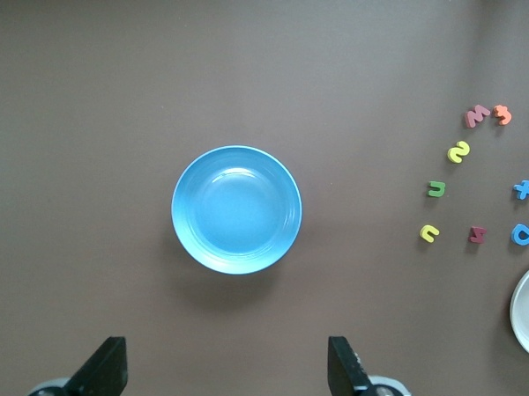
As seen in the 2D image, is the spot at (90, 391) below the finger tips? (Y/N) Y
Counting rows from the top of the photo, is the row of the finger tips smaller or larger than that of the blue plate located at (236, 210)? Larger
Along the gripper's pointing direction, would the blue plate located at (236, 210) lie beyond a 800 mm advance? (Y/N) N
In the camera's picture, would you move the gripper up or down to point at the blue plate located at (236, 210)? Up
